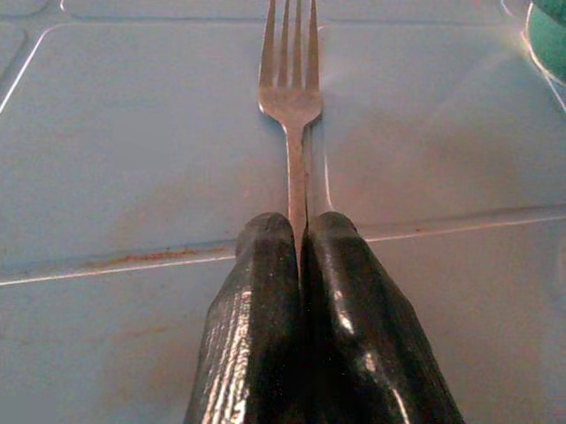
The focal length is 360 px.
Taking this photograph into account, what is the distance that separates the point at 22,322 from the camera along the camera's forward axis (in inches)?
3.43

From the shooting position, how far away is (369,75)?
5.38 inches

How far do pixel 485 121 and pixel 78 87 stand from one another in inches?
5.87

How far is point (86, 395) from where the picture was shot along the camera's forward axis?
80 mm

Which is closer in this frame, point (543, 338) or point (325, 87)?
point (543, 338)

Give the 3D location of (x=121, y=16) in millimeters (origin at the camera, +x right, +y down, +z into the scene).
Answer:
(-64, -76, 144)

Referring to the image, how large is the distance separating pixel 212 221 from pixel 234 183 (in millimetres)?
14

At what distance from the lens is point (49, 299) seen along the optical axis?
9.1 centimetres

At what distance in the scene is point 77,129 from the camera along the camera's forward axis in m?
0.12

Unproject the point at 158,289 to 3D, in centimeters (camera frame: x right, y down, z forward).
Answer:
(-3.2, 2.2, 9.5)

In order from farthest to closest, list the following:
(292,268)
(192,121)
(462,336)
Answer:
(192,121) → (462,336) → (292,268)

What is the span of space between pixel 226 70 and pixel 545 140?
12.0cm

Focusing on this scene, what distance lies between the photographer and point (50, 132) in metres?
0.12

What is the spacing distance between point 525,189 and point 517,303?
0.137ft

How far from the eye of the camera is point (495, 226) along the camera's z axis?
0.11m

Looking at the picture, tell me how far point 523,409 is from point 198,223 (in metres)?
0.09

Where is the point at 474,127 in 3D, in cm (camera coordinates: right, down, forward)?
(7.2, -2.9, 13.3)

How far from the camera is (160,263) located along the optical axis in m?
0.10

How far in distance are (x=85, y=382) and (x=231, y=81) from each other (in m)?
0.10

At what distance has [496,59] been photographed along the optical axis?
15.2 centimetres

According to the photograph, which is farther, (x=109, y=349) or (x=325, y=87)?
(x=325, y=87)

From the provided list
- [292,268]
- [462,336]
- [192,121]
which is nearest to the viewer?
[292,268]
